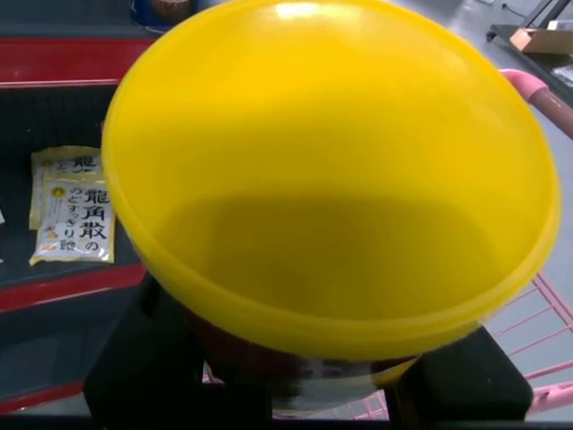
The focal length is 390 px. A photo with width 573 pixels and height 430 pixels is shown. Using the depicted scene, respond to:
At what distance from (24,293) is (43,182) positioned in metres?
0.20

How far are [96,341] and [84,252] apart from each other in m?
0.39

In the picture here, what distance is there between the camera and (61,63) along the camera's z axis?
1.065ft

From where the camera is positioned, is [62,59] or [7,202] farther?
[7,202]

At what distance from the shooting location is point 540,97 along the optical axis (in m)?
0.56

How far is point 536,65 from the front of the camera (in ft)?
8.69

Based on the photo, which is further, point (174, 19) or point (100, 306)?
point (100, 306)

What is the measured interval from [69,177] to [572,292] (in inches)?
75.50

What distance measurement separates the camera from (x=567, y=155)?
230.3 cm

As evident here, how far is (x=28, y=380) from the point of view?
831mm

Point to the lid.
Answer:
(350, 72)

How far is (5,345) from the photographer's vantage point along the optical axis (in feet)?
2.80

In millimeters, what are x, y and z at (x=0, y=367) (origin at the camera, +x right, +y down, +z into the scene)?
(-652, 347, 829)

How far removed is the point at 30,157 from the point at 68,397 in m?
0.58

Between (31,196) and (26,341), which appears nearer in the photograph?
(31,196)

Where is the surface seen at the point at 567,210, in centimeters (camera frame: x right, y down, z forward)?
(134.1, -2.0, 200.7)

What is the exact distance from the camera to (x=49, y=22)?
326mm

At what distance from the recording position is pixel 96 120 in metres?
0.73
